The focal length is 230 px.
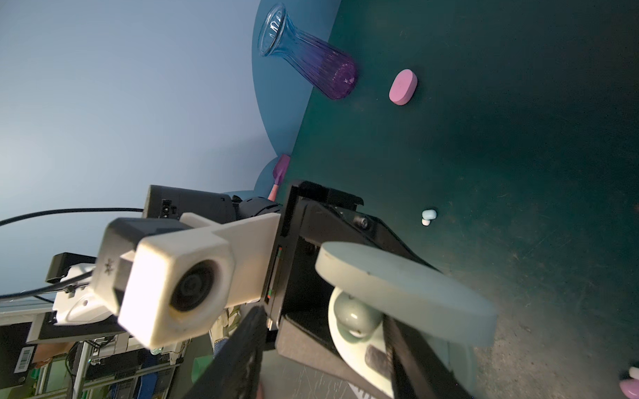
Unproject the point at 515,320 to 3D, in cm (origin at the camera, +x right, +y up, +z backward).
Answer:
(23.9, -13.8, -29.2)

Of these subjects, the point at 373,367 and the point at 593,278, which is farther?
the point at 593,278

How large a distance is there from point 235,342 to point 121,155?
0.670m

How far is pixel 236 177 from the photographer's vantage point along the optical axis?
2.366 feet

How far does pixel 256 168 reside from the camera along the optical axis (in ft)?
2.438

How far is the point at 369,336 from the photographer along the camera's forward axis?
0.100 meters

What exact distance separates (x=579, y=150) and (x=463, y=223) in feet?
0.483

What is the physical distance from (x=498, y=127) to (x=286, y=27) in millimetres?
394

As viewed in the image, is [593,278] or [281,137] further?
[281,137]

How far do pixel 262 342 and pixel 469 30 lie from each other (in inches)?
19.86

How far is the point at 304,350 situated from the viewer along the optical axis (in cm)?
12.4

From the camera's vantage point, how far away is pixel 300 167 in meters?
0.687

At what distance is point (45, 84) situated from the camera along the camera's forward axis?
449mm

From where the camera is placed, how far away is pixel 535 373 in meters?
0.274

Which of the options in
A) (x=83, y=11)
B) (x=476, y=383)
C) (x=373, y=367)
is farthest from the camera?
(x=83, y=11)

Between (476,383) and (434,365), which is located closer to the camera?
(434,365)

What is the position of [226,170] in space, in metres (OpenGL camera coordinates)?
(-0.278, 0.084, -0.697)

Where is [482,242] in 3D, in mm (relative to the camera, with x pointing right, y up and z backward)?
(226, -54, -327)

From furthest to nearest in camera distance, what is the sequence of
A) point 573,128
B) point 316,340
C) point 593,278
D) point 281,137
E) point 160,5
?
point 281,137
point 160,5
point 573,128
point 593,278
point 316,340

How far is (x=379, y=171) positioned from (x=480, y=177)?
0.587 feet

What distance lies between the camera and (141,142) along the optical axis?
0.566 metres

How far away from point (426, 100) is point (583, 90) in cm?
19.7

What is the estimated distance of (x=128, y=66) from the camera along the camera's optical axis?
502 millimetres
